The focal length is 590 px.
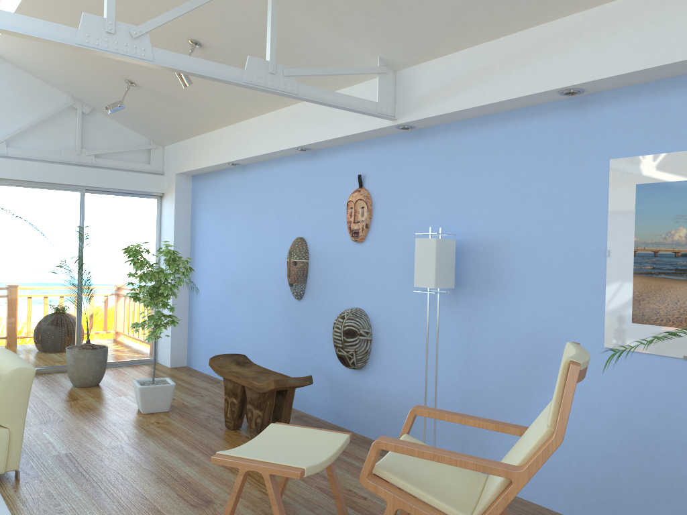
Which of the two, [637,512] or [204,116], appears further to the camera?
[204,116]

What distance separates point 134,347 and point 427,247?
4.57m

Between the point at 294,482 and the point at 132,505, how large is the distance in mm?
892

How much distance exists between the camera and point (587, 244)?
3.06 meters

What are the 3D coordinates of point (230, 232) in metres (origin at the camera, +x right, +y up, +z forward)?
(-1.16, 0.26, 6.10)

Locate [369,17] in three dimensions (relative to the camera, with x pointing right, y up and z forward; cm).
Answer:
(15, 140, 347)

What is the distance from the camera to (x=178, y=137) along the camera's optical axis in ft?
21.4

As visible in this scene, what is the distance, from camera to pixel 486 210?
11.7 feet

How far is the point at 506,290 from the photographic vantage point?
344 centimetres

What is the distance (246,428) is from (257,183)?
232cm

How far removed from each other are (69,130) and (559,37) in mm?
5295

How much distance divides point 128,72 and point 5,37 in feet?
4.05

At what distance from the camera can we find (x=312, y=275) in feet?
16.2

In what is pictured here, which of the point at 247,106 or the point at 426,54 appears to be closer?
the point at 426,54

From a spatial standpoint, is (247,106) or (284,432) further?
(247,106)

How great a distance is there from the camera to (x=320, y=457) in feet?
9.01

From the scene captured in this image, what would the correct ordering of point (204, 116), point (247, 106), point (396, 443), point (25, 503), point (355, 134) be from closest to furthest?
point (396, 443), point (25, 503), point (355, 134), point (247, 106), point (204, 116)

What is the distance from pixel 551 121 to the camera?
3.24 meters

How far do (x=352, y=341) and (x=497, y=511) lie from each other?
2210 mm

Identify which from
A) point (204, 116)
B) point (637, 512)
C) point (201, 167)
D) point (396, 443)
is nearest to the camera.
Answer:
point (396, 443)

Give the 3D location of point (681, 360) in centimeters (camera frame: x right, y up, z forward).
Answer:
(153, -47, 269)

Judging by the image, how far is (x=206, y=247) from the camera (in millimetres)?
6531

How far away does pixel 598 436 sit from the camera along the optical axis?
299cm
